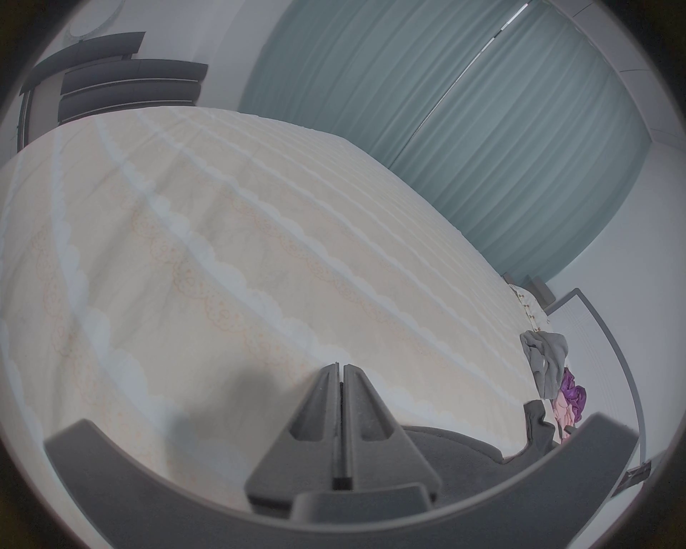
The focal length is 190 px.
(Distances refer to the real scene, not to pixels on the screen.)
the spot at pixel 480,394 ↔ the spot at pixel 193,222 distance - 32.2cm.
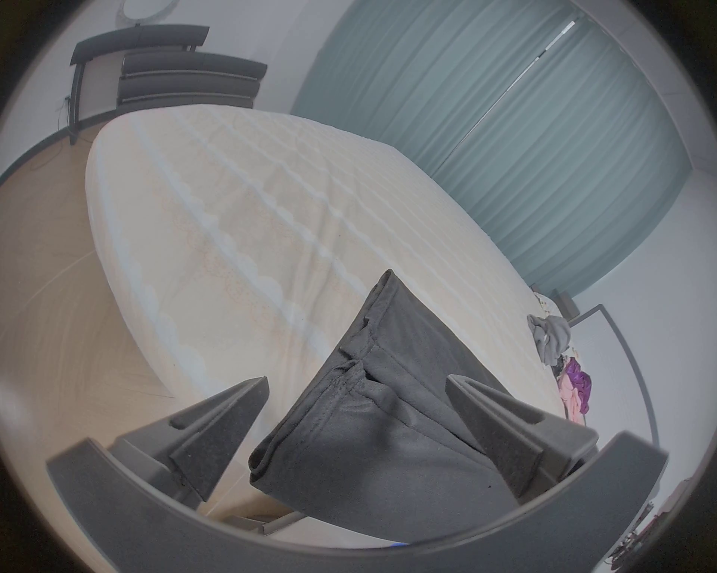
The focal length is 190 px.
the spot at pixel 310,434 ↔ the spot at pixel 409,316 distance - 15.1cm.
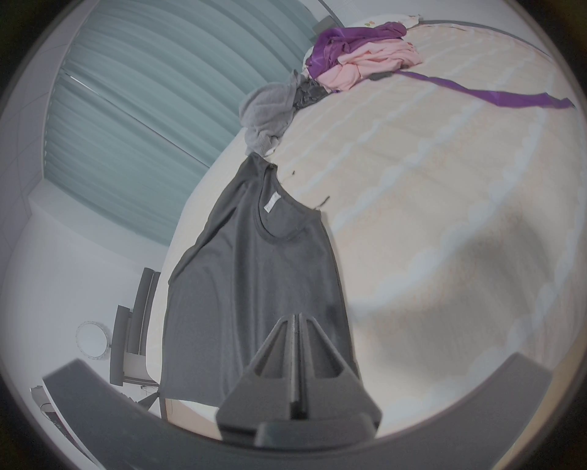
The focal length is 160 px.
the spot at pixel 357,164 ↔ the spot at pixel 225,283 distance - 24.3cm.
